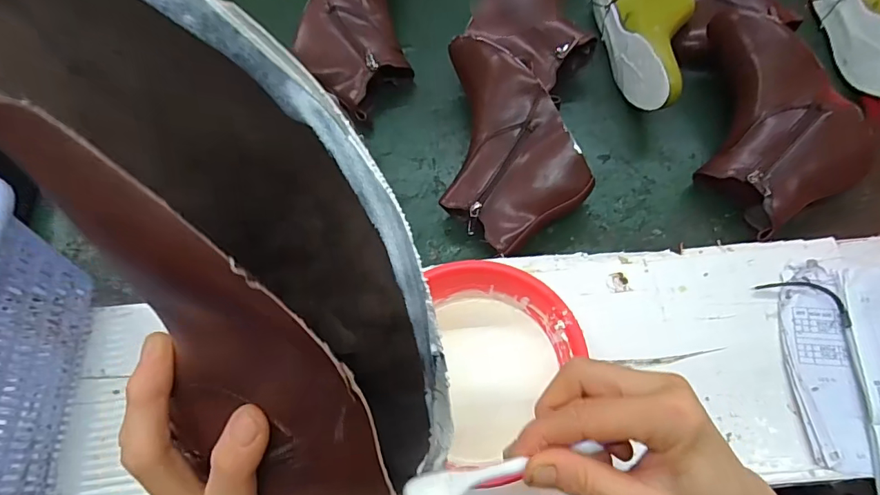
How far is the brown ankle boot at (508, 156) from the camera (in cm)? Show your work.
Opposite edges: (502, 47), (502, 254)
Physical span: about 24.2 cm
Apparent span = 254 - 47 = 207 px
Focal length: about 480 px
Depth = focal length * physical span / apparent span = 480 * 24.2 / 207 = 56.1 cm
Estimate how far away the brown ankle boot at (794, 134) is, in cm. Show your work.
Opposite edges: (763, 12), (763, 240)
Physical span: about 26.6 cm
Apparent span = 240 - 12 = 228 px
Depth = focal length * physical span / apparent span = 480 * 26.6 / 228 = 56.0 cm
